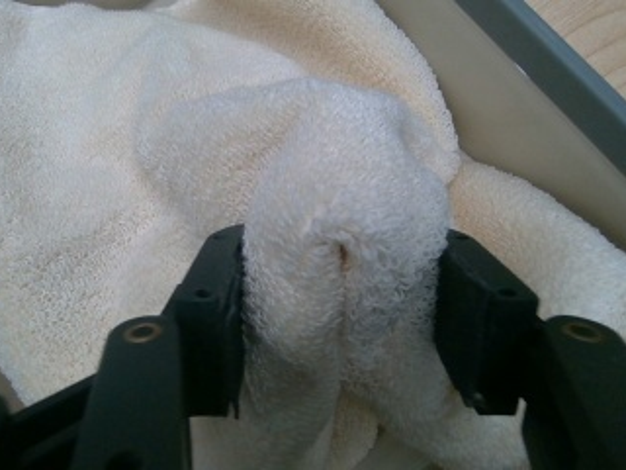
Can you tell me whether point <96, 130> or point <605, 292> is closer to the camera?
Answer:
Point <605, 292>
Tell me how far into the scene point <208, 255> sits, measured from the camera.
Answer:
Approx. 85 mm
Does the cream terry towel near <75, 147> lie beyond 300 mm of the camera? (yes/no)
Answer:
No
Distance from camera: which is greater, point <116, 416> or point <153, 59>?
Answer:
Point <153, 59>
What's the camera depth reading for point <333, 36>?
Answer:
Approx. 136 mm
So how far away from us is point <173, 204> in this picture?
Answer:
Approx. 107 mm
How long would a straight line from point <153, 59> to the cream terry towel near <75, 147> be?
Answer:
Approx. 40 mm
